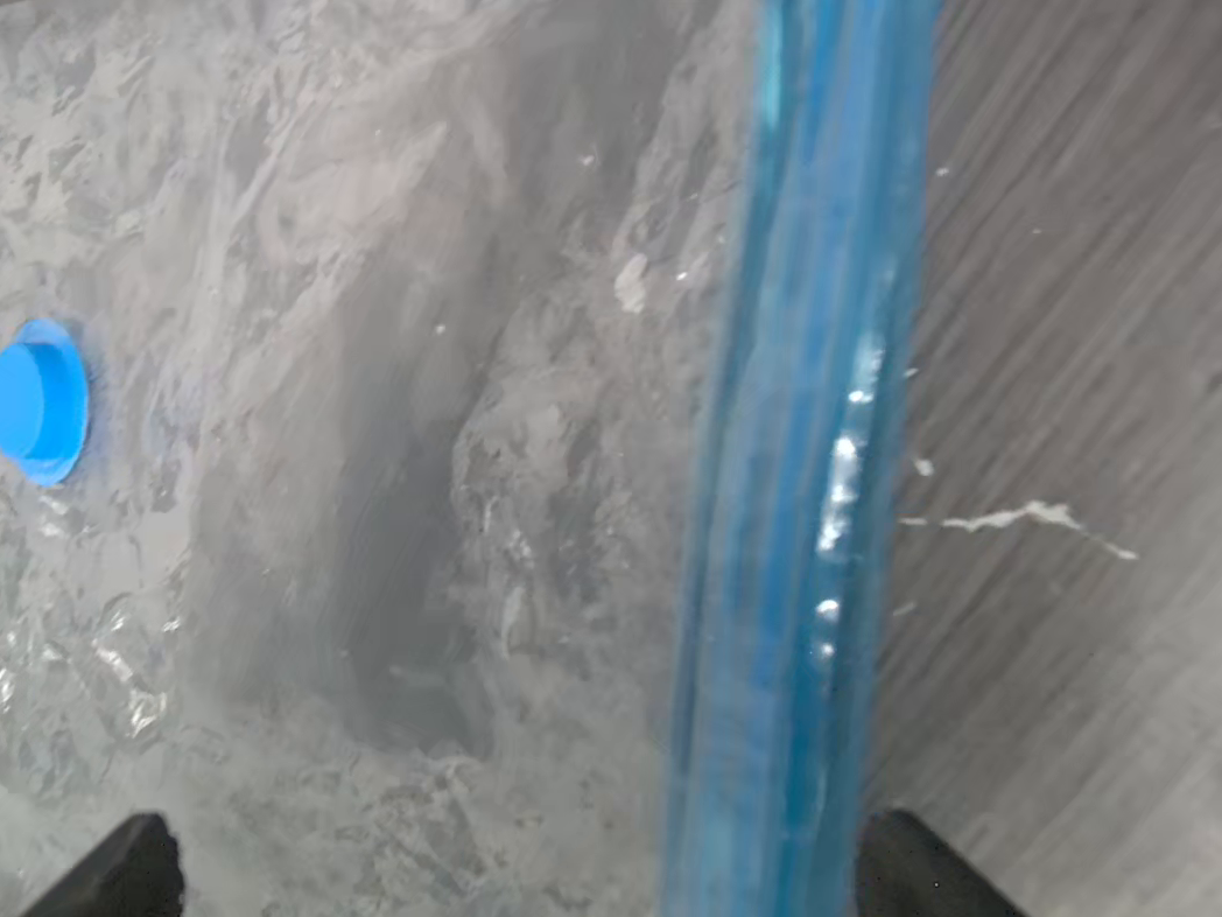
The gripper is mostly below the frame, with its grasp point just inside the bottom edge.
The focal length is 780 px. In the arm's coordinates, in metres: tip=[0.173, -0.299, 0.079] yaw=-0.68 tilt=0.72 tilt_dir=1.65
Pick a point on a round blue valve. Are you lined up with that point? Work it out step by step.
Round blue valve: pixel (35, 392)
Going straight down, the gripper lands at: (686, 702)
Gap right in the image: about -0.206 m
Gap up in the image: about 0.065 m
Image right, in the arm's axes = (cos(yaw), sin(yaw)) = (cos(-0.68), sin(-0.68)) = (0.778, -0.629)
Image up, in the arm's axes = (-sin(yaw), cos(yaw)) = (0.629, 0.778)
Move = gap right * image right + gap up * image up = -0.206 * (0.778, -0.629) + 0.065 * (0.629, 0.778) = (-0.119, 0.180) m
New position = tip + move = (0.173, -0.299) + (-0.119, 0.180) = (0.054, -0.119) m
Length of the move = sqrt((-0.119)^2 + 0.180^2) = 0.216 m
Lined up (within 0.02 m)? 0.216 >= 0.02, so no
